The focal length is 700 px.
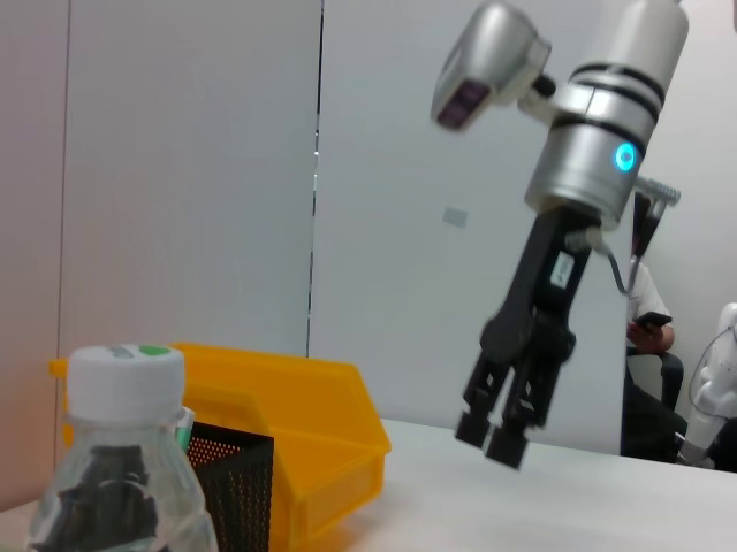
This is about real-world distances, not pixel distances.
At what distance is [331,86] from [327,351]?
35.8 centimetres

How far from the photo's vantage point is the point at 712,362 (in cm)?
187.2

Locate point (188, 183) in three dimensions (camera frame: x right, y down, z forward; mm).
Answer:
(-181, -100, 735)

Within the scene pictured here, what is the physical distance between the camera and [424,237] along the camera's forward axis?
898 mm

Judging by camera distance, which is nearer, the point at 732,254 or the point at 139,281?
the point at 139,281

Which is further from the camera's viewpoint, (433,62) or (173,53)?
(433,62)

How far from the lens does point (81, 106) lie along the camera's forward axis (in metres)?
0.609

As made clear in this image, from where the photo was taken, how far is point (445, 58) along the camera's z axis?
884 millimetres

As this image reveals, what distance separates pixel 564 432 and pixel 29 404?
22.78 inches

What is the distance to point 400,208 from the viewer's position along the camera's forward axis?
0.910 m

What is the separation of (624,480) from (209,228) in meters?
0.501

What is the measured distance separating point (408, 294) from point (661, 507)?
39.4cm

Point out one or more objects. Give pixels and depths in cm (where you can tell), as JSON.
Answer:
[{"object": "small grey rectangular plate", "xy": [457, 215], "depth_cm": 88.1}, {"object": "seated person", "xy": [648, 345]}]

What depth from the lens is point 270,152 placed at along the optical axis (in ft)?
2.838

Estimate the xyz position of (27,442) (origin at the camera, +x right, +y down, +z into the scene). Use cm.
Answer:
(-27.1, 13.3, 57.5)

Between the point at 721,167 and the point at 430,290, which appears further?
the point at 721,167

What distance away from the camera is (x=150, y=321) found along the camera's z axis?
0.694 m

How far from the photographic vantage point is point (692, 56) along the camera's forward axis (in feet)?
7.908
